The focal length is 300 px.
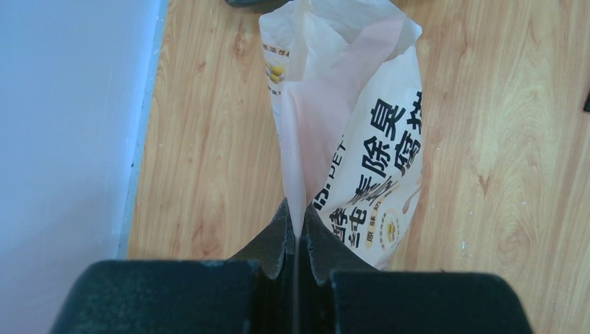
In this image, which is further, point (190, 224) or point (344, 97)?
point (190, 224)

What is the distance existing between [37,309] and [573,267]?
678 millimetres

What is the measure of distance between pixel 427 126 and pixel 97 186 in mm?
498

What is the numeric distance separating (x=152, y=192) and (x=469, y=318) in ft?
1.741

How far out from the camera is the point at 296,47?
0.485 ft

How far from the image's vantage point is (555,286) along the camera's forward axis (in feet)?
1.037

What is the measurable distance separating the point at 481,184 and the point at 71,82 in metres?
0.548

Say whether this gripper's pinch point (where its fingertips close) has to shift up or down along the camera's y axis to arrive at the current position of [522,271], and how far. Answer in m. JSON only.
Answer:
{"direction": "down", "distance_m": 0.094}

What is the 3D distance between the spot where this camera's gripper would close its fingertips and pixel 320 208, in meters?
0.015

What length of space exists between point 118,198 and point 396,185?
486 mm

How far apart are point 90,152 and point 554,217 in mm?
615

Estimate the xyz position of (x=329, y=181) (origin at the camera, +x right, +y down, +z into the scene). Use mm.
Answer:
(15, 6, 161)

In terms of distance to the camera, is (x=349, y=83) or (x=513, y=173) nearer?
(x=349, y=83)

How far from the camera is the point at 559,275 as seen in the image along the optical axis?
1.036ft

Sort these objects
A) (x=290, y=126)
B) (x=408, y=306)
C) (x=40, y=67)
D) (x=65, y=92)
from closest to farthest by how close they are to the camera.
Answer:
1. (x=408, y=306)
2. (x=290, y=126)
3. (x=40, y=67)
4. (x=65, y=92)

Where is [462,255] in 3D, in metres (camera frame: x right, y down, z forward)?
(0.187, 0.099, 0.346)

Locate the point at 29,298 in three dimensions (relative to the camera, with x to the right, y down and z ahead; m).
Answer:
(-0.376, 0.178, 0.413)

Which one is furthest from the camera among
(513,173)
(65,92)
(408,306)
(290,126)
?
(65,92)

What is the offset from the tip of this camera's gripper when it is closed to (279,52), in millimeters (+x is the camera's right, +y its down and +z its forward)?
(-10, -84, 20)

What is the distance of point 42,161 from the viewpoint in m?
0.396

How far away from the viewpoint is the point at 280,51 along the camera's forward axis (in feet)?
0.556

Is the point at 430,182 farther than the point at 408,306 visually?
Yes

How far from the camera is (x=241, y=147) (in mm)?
442

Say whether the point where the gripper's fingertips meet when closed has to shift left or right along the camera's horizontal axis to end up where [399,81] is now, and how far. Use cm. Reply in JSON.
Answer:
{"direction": "right", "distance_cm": 6.4}

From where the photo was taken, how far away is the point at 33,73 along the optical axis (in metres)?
0.370

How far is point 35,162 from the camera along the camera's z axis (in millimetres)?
390

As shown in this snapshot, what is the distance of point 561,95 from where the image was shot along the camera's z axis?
1.051ft
